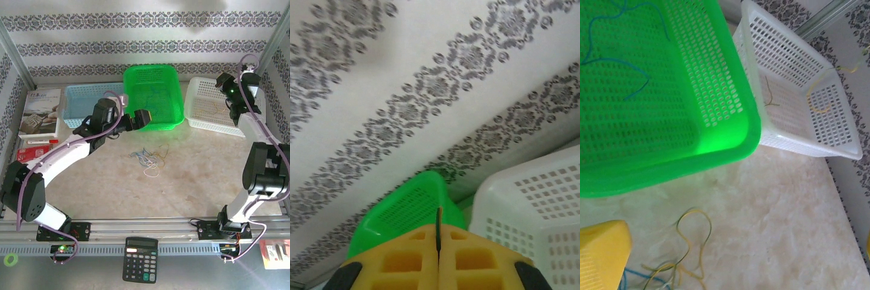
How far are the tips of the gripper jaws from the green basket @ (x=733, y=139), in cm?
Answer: Around 23.4 cm.
